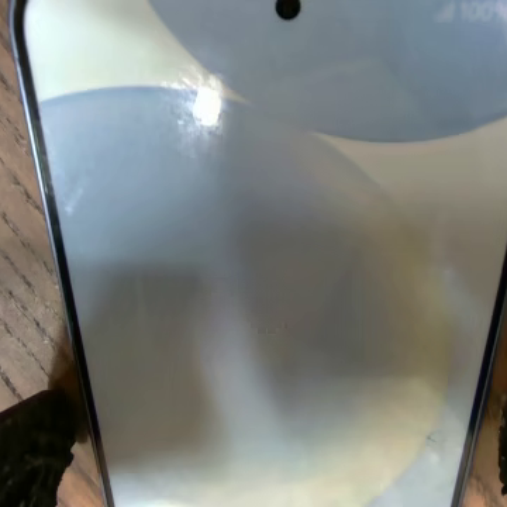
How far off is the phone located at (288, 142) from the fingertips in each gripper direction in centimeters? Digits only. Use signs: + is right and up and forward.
[0.0, 5.7, -0.2]
